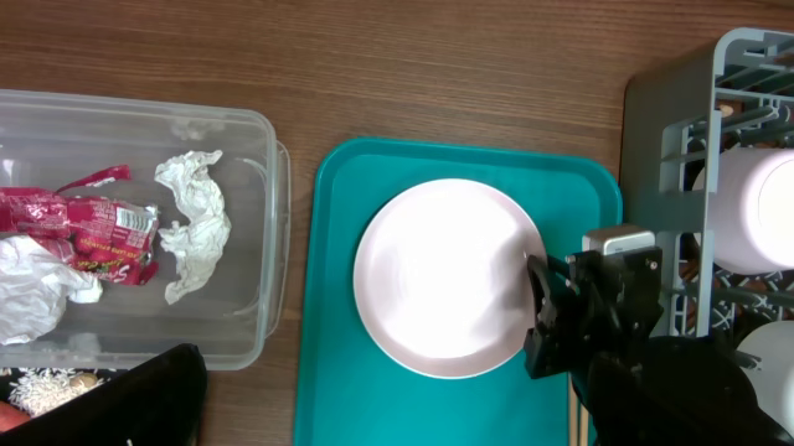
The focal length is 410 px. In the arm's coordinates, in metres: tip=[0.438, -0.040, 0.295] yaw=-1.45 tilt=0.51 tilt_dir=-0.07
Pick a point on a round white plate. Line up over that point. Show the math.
Round white plate: at (442, 290)
Spot straight below the gripper: (364, 274)
Offset right in the image ≈ 0.076 m
Offset up in the image ≈ -0.016 m
Image right, in the arm's axes = (cos(yaw), sin(yaw)) = (cos(-1.45), sin(-1.45)) = (0.121, -0.993)
Image up, in the arm's axes = (-sin(yaw), cos(yaw)) = (0.993, 0.121)
Move = offset right × image right + offset up × image up = 0.076 × (0.121, -0.993) + (-0.016) × (0.993, 0.121) = (-0.007, -0.077) m
New position = tip + move = (0.438, -0.040) + (-0.007, -0.077) = (0.431, -0.117) m
Distance to move = √((-0.007)² + (-0.077)²) = 0.077 m
Lined up to begin with (within 0.02 m)? 0.077 ≥ 0.02, so no
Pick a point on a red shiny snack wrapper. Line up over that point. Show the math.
Red shiny snack wrapper: at (94, 231)
Spot straight below the gripper: (364, 274)
Offset right in the image ≈ -0.236 m
Offset up in the image ≈ 0.038 m
Image right, in the arm's axes = (cos(yaw), sin(yaw)) = (cos(-1.45), sin(-1.45)) = (0.121, -0.993)
Image up, in the arm's axes = (-sin(yaw), cos(yaw)) = (0.993, 0.121)
Move = offset right × image right + offset up × image up = -0.236 × (0.121, -0.993) + 0.038 × (0.993, 0.121) = (0.009, 0.239) m
New position = tip + move = (0.438, -0.040) + (0.009, 0.239) = (0.447, 0.199) m
Distance to move = √(0.009² + 0.239²) = 0.239 m
Lined up to begin with (within 0.02 m)? 0.239 ≥ 0.02, so no
